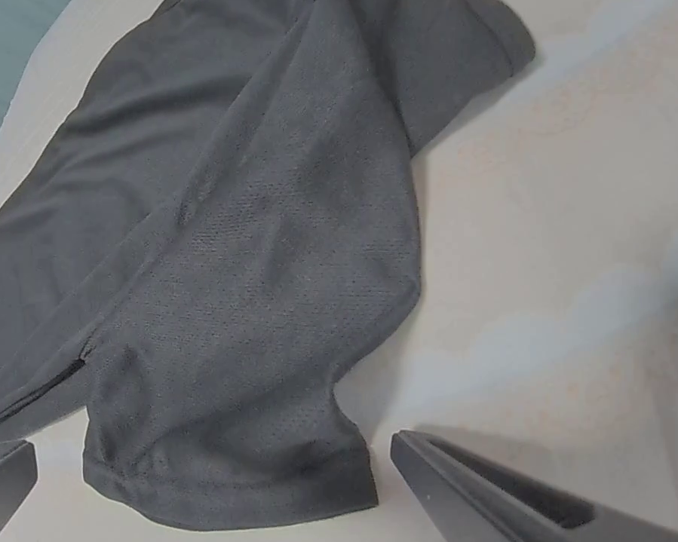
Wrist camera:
farther from camera: point (110, 0) than point (458, 20)?
Yes.
farther from camera: point (1, 250) than point (54, 361)?
Yes.
farther from camera: point (446, 301) than point (13, 39)?
No.
